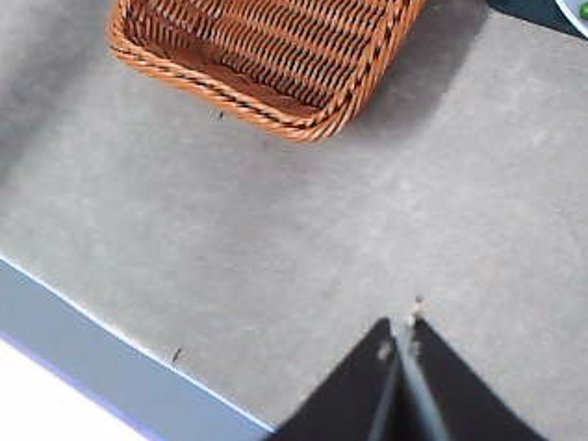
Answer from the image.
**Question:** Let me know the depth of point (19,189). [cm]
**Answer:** 61.8

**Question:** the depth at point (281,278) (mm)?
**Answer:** 506

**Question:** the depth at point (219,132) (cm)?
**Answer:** 55.8

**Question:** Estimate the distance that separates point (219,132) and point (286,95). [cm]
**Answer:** 6.3

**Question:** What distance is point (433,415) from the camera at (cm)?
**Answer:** 9.7

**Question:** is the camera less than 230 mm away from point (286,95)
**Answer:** No.

